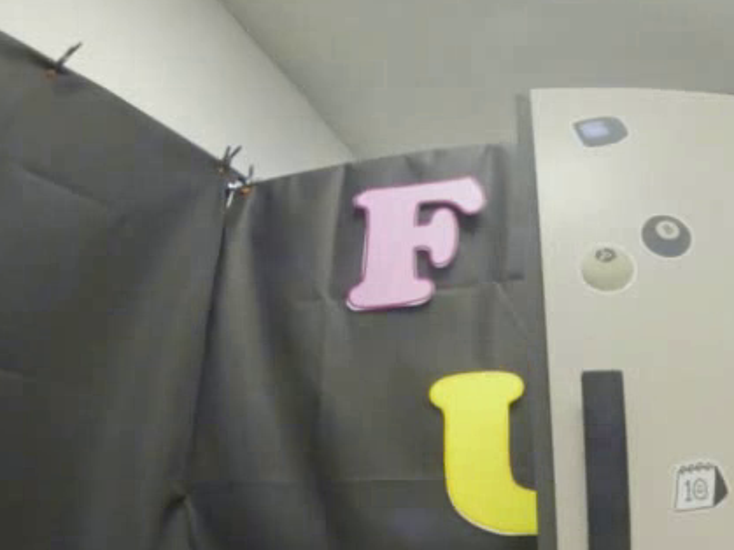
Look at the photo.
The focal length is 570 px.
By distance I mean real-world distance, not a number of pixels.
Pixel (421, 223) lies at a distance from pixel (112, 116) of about 780 millimeters.
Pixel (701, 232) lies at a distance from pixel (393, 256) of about 780 millimeters.
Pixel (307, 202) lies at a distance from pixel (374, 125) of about 1740 millimeters.
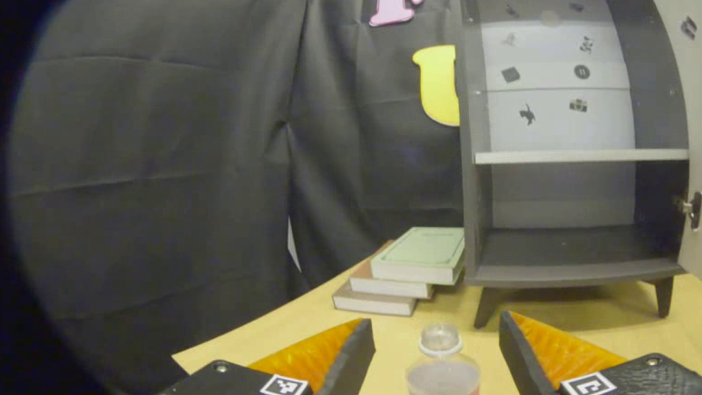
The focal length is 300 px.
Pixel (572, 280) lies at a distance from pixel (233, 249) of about 913 millimeters.
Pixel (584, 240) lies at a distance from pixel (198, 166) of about 1030 millimeters.
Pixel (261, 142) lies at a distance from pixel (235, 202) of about 256 millimeters.
